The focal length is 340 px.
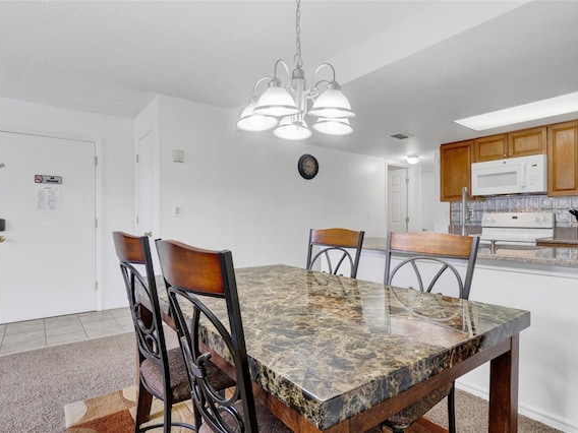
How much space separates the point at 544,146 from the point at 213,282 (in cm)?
405

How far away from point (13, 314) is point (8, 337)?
0.52 metres

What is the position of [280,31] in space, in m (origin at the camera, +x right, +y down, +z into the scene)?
(-0.05, -1.14, 2.09)

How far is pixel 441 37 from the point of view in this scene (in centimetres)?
179

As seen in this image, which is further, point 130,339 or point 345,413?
point 130,339

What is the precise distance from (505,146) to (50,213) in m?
4.98

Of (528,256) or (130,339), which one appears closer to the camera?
(528,256)

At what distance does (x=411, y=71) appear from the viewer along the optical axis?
2163 millimetres

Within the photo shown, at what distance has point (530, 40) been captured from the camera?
70.5 inches

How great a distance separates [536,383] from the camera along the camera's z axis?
1677 millimetres

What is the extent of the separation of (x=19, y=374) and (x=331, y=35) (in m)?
2.98

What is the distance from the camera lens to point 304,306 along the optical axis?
1125mm

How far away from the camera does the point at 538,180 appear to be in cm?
342

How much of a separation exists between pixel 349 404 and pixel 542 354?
1.63 m

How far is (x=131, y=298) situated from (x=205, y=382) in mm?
673

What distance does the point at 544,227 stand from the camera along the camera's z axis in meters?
3.60

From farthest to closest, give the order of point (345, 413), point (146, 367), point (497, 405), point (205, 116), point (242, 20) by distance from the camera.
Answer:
point (205, 116) > point (242, 20) > point (146, 367) > point (497, 405) > point (345, 413)

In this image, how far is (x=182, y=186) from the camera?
333cm

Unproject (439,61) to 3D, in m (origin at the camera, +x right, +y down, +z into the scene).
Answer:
(0.91, -0.94, 2.03)

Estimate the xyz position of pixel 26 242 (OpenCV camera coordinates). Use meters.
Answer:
(-2.60, 0.26, 3.49)

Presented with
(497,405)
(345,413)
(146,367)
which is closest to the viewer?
(345,413)

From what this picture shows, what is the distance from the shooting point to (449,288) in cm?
204

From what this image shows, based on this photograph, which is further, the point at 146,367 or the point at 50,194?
the point at 50,194
